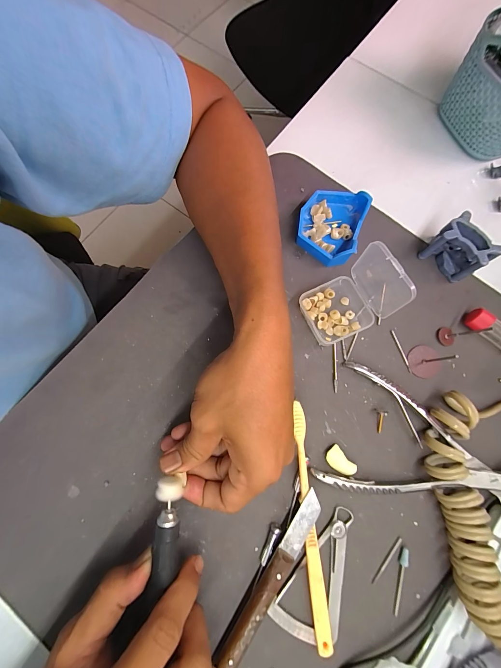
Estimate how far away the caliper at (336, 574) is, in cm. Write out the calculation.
Opposite edges: (353, 515), (279, 626)
Actual size parallel to the image plane ≈ 10.9 cm
Size in the image = √((353 - 279)² + (626 - 515)²) = 133 px
Focal length ≈ 280 px
Depth = focal length × actual size / size in the image = 280 × 10.9 / 133 = 22.9 cm
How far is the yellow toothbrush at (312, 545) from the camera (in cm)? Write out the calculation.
Opposite edges: (293, 401), (326, 658)
Actual size parallel to the image plane ≈ 21.2 cm
Size in the image = √((326 - 293)² + (658 - 401)²) = 259 px
Depth = focal length × actual size / size in the image = 280 × 21.2 / 259 = 22.9 cm
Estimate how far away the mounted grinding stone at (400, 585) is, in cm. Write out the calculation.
Opposite edges: (404, 546), (397, 616)
Actual size parallel to the image plane ≈ 5.8 cm
Size in the image = √((404 - 397)² + (616 - 546)²) = 70 px
Depth = focal length × actual size / size in the image = 280 × 5.8 / 70 = 23.2 cm
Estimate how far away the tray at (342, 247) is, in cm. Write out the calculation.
Opposite edges: (332, 190), (332, 267)
Actual size parallel to the image plane ≈ 7.9 cm
Size in the image = 267 - 190 = 77 px
Depth = focal length × actual size / size in the image = 280 × 7.9 / 77 = 28.7 cm
